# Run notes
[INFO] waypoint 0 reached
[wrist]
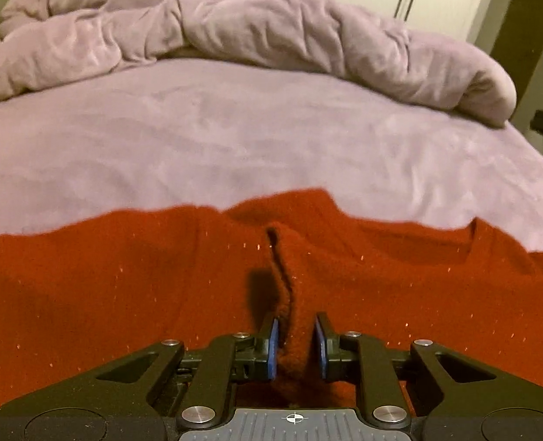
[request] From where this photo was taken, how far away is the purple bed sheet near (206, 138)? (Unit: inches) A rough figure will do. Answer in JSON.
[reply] {"estimate_in": 15}
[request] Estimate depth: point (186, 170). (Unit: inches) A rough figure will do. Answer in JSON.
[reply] {"estimate_in": 12}
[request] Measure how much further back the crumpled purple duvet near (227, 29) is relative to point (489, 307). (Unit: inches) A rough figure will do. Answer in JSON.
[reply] {"estimate_in": 16}
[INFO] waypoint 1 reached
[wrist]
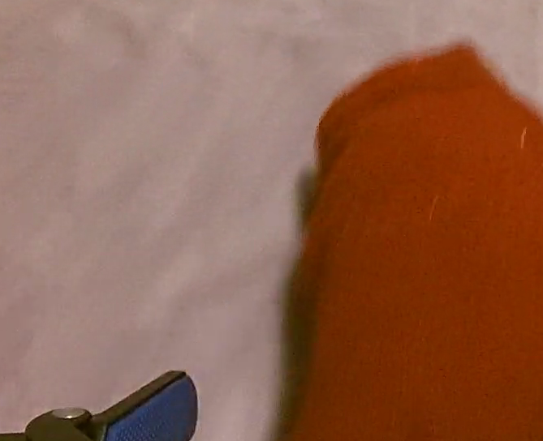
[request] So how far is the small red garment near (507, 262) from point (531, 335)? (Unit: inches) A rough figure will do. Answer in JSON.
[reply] {"estimate_in": 1}
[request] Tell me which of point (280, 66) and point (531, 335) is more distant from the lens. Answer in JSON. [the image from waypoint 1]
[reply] {"estimate": "point (280, 66)"}
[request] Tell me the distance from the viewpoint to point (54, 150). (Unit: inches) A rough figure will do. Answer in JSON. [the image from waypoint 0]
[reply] {"estimate_in": 12}
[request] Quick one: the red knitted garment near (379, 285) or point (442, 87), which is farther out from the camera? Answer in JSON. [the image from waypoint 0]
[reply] {"estimate": "point (442, 87)"}
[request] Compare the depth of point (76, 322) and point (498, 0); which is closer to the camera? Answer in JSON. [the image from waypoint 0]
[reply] {"estimate": "point (76, 322)"}
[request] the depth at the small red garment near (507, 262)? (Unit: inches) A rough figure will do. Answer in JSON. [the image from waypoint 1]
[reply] {"estimate_in": 7}
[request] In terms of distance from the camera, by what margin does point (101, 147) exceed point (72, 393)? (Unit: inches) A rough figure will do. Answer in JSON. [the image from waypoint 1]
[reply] {"estimate_in": 3}
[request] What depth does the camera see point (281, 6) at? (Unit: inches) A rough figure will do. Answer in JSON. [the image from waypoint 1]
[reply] {"estimate_in": 17}
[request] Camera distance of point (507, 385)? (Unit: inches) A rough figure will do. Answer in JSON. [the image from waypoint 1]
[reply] {"estimate_in": 6}
